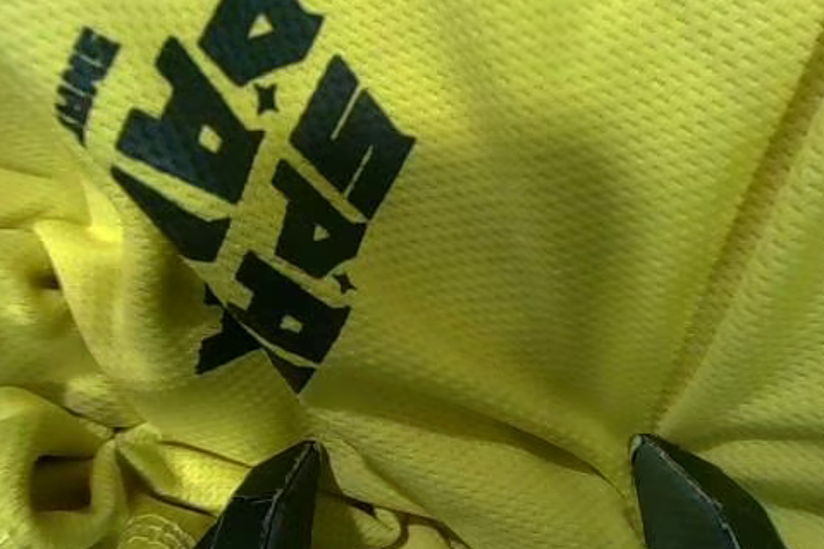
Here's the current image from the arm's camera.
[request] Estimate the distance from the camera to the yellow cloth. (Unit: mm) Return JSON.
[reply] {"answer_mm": 74}
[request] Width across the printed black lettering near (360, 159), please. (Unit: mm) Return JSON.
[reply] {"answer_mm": 11}
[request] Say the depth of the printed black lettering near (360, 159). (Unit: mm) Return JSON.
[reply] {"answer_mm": 71}
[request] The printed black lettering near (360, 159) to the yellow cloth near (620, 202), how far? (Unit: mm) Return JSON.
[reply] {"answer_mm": 28}
